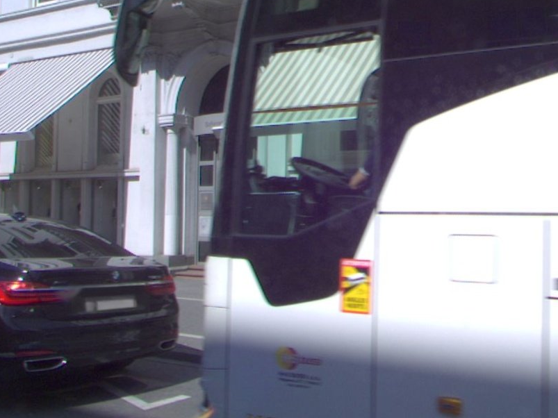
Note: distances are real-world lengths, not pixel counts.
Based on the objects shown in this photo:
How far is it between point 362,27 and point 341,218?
90 cm

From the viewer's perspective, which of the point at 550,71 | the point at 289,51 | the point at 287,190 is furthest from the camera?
the point at 287,190

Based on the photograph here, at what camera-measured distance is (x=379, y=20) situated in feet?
10.6

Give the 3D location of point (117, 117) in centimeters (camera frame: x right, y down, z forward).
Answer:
(-390, -220, 1801)

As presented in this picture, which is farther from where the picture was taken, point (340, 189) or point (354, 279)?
point (340, 189)

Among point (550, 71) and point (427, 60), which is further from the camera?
point (427, 60)

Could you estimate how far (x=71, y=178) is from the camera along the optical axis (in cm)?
1814

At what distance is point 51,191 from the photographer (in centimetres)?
1944

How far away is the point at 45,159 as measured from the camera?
1939 centimetres

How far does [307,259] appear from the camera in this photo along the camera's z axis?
338cm

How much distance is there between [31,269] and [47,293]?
22 centimetres

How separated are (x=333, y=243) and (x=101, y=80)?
49.6 feet

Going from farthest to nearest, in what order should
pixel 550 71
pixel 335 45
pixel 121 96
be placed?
1. pixel 121 96
2. pixel 335 45
3. pixel 550 71

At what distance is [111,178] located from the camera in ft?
56.8

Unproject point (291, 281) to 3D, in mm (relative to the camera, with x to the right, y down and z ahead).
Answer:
(77, 349, 3494)

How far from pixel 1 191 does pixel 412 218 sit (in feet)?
60.2

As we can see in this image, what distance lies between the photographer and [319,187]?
12.0ft

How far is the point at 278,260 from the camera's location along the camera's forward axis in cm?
347

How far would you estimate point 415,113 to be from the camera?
10.2 ft

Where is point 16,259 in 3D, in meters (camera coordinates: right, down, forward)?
(-2.01, 0.38, 5.87)

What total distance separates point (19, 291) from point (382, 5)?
373 centimetres

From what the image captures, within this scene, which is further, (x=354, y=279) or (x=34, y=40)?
(x=34, y=40)

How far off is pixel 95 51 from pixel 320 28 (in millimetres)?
14610
